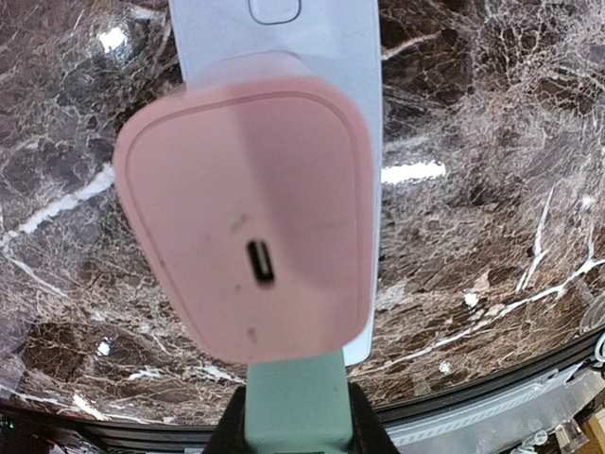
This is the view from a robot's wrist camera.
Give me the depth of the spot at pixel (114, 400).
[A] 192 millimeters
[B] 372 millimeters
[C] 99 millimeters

[A]

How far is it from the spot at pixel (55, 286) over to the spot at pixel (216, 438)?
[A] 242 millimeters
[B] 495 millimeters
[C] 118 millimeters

[C]

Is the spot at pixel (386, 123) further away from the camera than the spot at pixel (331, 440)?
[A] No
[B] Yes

[B]

